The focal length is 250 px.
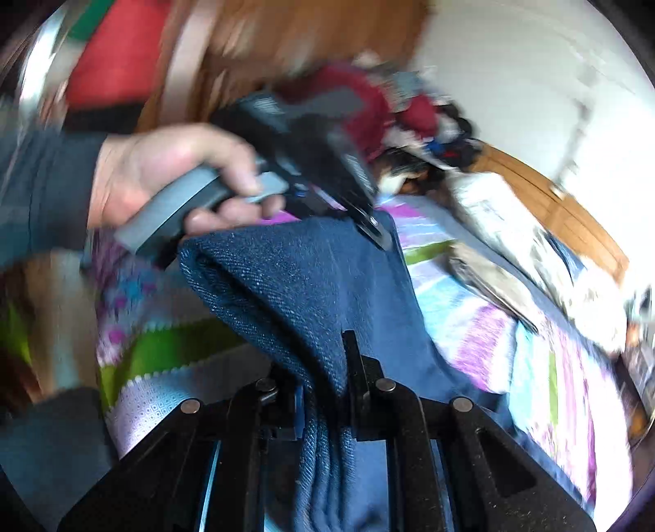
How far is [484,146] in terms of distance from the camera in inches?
49.31

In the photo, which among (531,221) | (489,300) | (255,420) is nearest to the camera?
(255,420)

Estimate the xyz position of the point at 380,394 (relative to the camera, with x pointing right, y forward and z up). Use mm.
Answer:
(18, 76, -41)

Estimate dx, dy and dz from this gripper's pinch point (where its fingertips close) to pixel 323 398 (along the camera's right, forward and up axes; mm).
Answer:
(-2, -48, -9)

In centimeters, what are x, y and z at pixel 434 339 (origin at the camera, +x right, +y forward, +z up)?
(16.8, 35.7, -10.4)

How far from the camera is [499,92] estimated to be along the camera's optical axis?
1100mm

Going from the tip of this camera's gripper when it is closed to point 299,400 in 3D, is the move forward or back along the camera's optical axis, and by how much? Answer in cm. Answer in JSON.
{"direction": "back", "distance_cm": 5.1}

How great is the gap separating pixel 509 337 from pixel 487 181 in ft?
3.109

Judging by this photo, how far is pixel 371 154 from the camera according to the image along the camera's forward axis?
1.047 metres

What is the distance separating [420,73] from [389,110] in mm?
636

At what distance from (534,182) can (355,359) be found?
1792 mm

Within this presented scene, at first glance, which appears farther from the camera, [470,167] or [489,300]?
[470,167]

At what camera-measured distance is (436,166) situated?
3.925ft

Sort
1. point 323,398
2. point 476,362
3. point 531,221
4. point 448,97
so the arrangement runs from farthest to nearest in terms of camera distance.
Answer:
point 448,97
point 531,221
point 476,362
point 323,398

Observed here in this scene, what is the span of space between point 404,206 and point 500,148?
3.484 ft

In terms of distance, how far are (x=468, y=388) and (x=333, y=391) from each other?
0.960ft

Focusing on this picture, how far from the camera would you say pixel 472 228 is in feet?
3.361

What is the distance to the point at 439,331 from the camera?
37.7cm

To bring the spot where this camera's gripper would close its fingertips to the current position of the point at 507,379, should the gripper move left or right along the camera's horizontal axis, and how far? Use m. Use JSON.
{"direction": "right", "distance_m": 0.307}

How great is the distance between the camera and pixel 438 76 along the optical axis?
1.373 m

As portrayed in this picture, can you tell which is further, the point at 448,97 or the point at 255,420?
the point at 448,97

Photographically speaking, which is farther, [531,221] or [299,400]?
[531,221]

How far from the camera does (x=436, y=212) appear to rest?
111.5cm

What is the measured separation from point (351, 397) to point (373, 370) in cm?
1.6

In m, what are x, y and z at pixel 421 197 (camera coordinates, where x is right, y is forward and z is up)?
(0.517, 1.258, 0.403)

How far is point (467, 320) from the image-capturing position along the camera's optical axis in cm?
43.3

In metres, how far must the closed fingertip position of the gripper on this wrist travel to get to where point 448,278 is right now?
0.506
